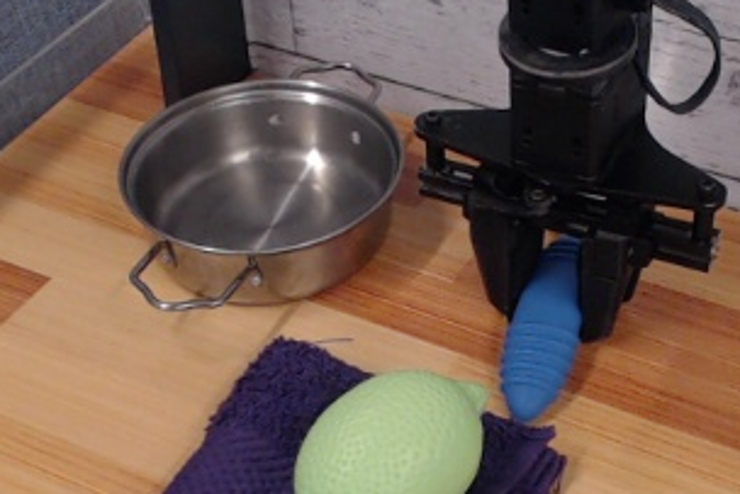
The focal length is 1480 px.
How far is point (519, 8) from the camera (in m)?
0.420
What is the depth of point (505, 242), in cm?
48.2
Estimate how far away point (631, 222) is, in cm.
46.2
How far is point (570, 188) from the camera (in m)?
0.456
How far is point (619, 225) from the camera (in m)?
0.462
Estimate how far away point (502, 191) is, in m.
0.477
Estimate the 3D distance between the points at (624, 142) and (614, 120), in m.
0.016
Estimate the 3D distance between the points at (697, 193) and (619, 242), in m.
0.028
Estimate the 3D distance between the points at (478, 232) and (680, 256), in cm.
6.7
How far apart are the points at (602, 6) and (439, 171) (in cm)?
9.8
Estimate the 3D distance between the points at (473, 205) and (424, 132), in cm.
2.8
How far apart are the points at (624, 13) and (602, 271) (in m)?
0.085
